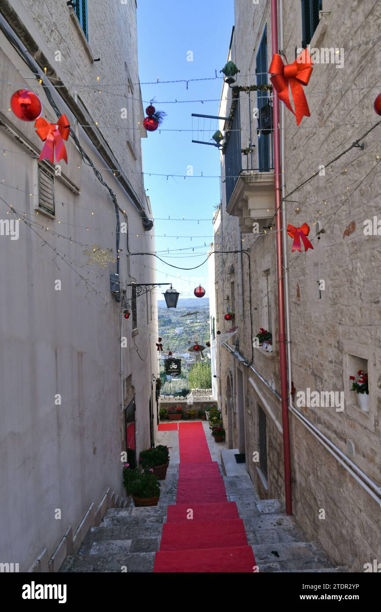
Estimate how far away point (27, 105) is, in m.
3.420
